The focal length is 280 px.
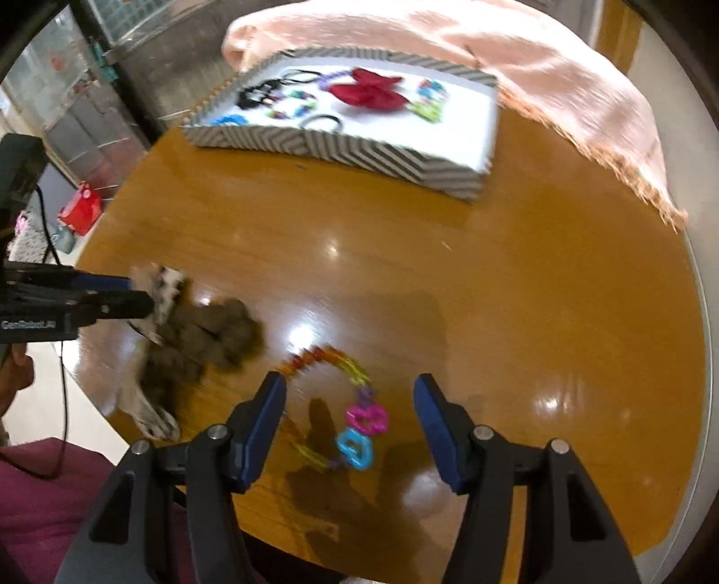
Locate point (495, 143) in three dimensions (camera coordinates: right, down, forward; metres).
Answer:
(0.152, -0.167, 0.217)

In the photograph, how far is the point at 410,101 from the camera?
0.223m

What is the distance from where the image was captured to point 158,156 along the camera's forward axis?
277mm

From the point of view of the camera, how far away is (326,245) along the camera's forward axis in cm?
18.7

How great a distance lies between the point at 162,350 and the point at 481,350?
0.654 ft

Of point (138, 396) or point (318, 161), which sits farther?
point (318, 161)

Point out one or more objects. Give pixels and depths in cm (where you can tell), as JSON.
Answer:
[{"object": "bracelet", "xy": [355, 404]}, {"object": "scrunchie", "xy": [211, 333], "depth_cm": 14.7}, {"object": "peach cloth", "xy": [517, 63]}, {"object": "bow", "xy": [169, 283], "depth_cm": 17.4}]

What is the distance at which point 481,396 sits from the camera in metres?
0.141

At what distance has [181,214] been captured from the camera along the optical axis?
21.9 centimetres

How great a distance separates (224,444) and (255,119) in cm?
33.4

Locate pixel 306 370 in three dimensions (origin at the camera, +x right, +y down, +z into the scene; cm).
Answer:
(-2.4, 3.8, 15.7)

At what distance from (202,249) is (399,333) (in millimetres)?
165

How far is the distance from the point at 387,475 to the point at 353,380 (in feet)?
0.194

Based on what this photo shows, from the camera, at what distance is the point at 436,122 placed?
8.92 inches

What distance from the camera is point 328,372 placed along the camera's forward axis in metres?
0.155

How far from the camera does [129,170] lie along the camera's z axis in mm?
1146

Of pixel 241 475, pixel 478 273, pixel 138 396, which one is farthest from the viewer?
pixel 478 273
